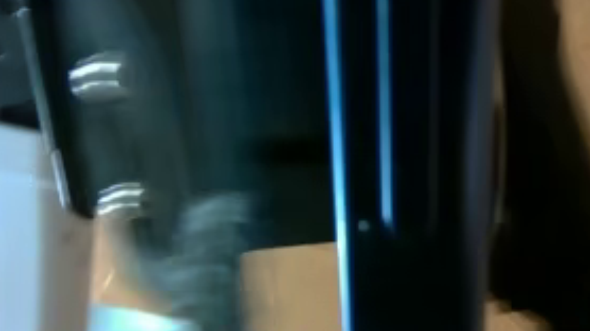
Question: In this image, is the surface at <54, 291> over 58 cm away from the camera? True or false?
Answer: False

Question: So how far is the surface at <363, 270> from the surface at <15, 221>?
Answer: A straight line from the surface at <363, 270> to the surface at <15, 221> would be 20.4 cm long.

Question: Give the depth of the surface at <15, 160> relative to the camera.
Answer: Along the camera's viewing axis, the surface at <15, 160> is 22.5 cm out.

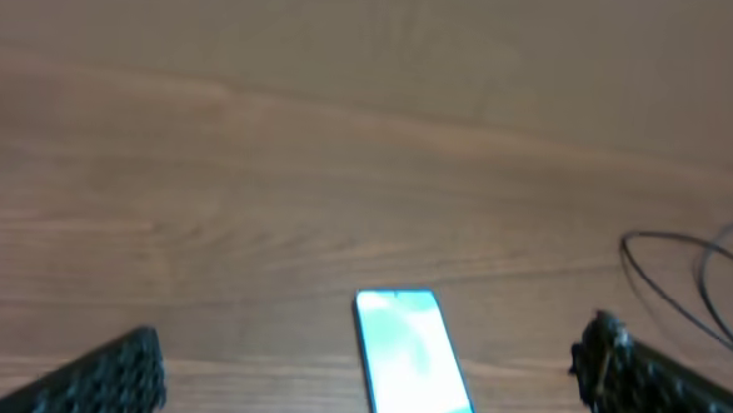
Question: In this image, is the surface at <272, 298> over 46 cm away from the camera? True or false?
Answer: False

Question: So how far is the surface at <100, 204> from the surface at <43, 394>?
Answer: A straight line from the surface at <100, 204> to the surface at <43, 394> would be 34.8 cm long.

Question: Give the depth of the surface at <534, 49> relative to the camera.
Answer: Along the camera's viewing axis, the surface at <534, 49> is 55.7 cm out.

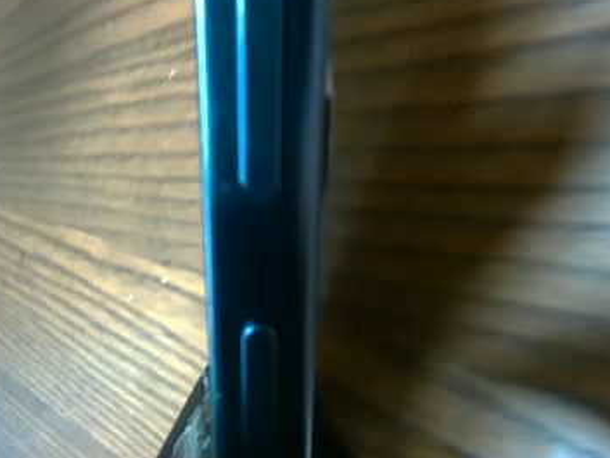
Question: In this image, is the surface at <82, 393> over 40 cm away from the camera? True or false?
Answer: False

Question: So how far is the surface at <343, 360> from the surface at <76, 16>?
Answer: A straight line from the surface at <343, 360> to the surface at <76, 16> would be 13.7 cm long.

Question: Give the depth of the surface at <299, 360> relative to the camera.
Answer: Along the camera's viewing axis, the surface at <299, 360> is 5.9 cm out.

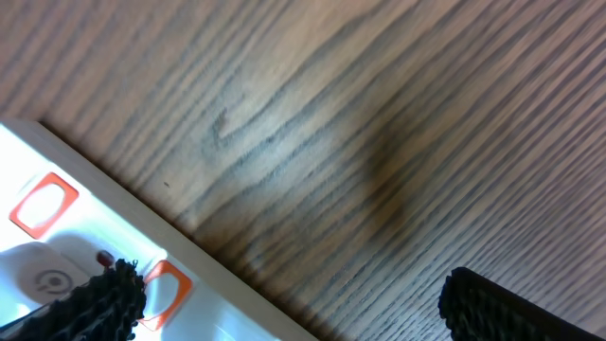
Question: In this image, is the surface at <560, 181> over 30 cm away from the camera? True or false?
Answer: False

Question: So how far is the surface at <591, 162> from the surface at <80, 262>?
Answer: A straight line from the surface at <591, 162> to the surface at <80, 262> would be 19.1 cm long.

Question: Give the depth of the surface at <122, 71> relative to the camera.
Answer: Along the camera's viewing axis, the surface at <122, 71> is 13.0 cm out.

